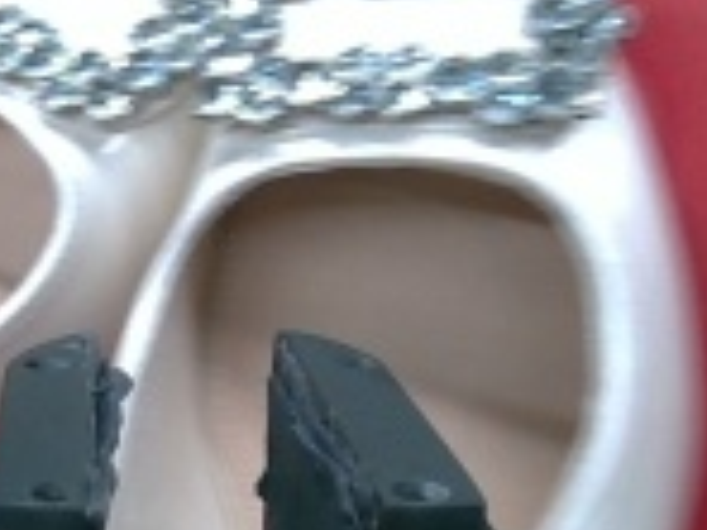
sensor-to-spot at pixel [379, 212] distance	18.1 cm.
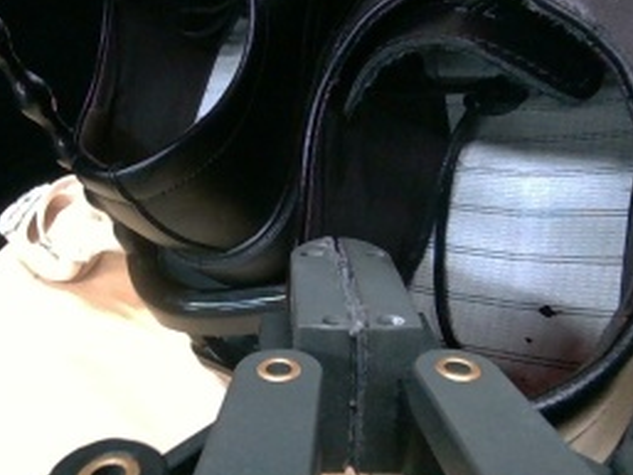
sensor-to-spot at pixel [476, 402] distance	6.7 cm.
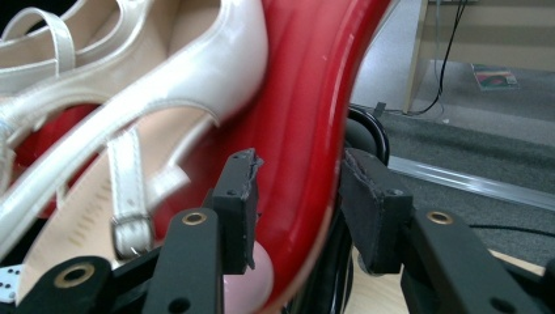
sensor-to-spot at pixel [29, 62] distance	19.9 cm.
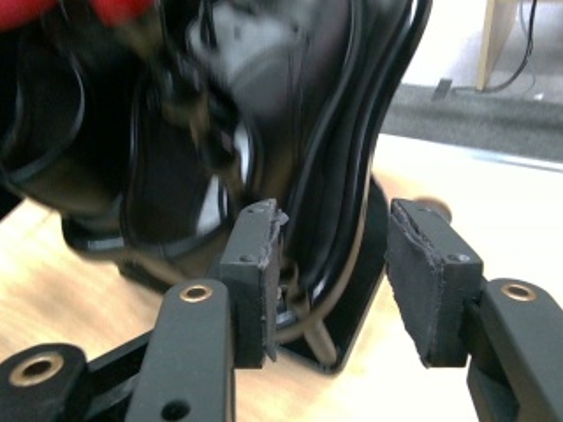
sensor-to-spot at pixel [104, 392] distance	6.4 cm.
